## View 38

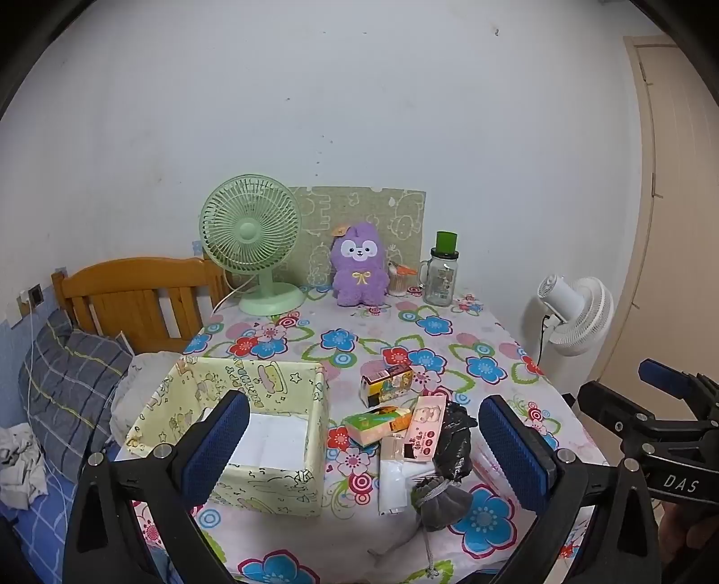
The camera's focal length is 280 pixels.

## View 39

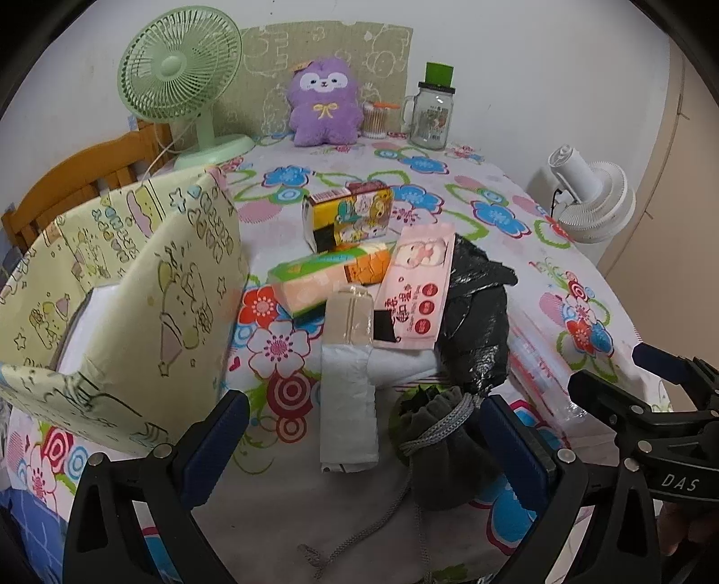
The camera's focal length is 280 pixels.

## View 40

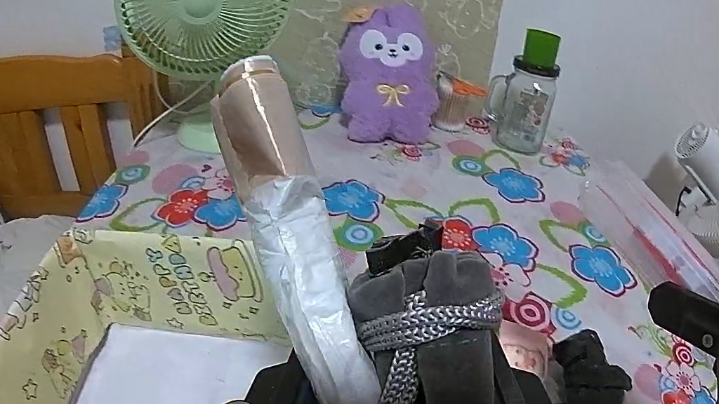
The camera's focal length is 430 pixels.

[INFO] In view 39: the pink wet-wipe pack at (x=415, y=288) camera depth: 0.152 metres.
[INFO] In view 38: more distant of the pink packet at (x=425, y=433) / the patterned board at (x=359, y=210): The patterned board.
